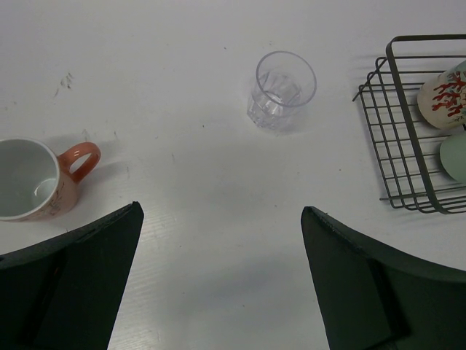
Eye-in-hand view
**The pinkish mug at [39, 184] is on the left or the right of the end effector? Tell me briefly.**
Left, as far as I can tell.

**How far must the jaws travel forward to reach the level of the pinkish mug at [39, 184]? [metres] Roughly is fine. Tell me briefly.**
0.14 m in the pointing direction.

